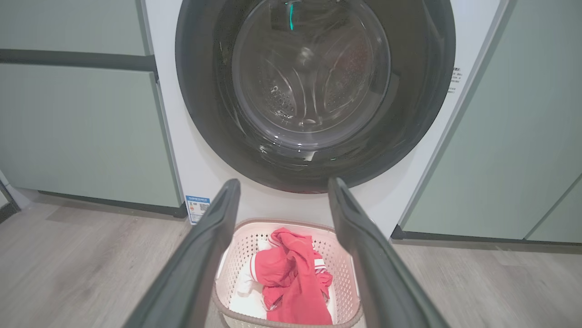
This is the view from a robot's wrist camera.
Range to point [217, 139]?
48.1 centimeters
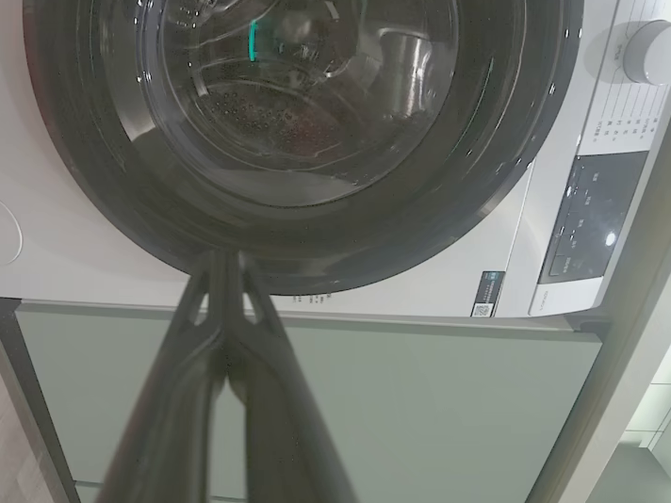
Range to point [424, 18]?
44.8 centimeters
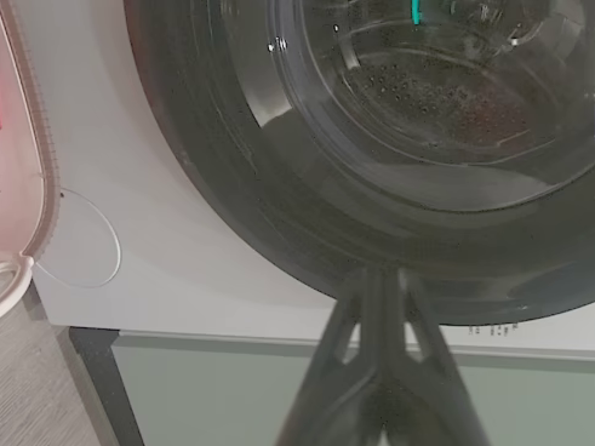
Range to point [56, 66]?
56.7 centimeters
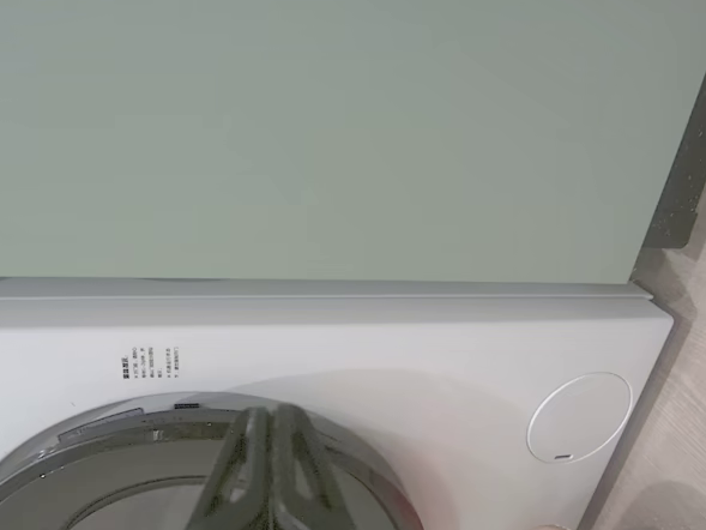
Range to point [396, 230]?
50.8 centimeters
